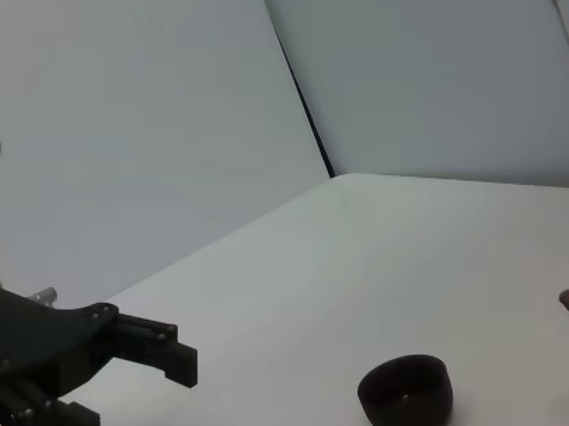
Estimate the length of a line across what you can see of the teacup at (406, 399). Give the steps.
Real span ≈ 4.9 cm
Edges: (368, 419), (448, 379)
Apparent span = √((448 − 368)² + (419 − 379)²) = 89 px
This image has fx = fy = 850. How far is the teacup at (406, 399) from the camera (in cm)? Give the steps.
Depth = focal length × real span ÷ apparent span = 850 × 4.9 ÷ 89 = 46.8 cm
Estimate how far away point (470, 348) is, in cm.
53.6
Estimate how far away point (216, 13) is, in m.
0.989
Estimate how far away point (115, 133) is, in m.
0.937
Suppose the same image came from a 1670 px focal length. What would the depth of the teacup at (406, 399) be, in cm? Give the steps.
Depth = focal length × real span ÷ apparent span = 1670 × 4.9 ÷ 89 = 91.9 cm
